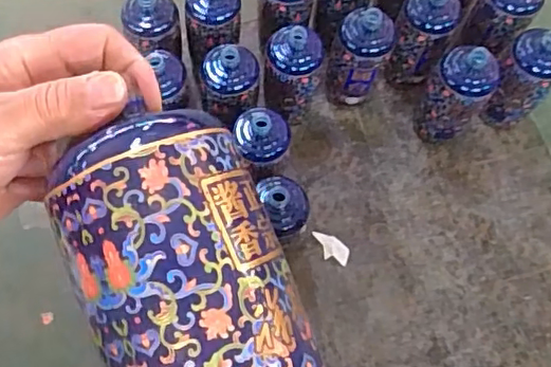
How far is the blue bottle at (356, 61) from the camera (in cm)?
93.0
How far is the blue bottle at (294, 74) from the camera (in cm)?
91.2
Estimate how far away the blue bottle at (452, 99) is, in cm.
89.9
